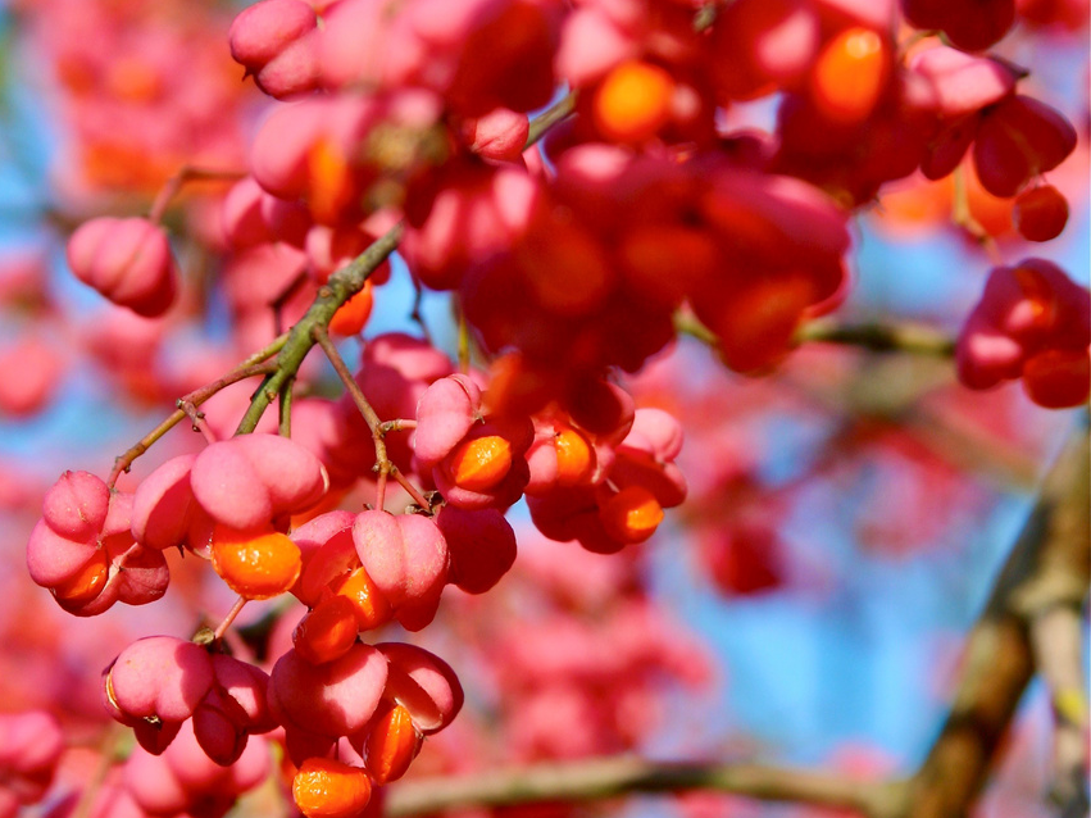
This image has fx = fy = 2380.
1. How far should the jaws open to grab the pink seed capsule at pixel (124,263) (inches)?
About 0.4 inches.
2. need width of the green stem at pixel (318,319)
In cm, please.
roughly 0.2 centimeters
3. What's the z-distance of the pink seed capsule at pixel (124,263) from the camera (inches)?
I'd estimate 10.7 inches.
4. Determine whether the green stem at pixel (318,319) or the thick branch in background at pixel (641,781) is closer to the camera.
The green stem is closer to the camera.
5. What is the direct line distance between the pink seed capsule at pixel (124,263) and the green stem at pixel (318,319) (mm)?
They're about 65 millimeters apart.
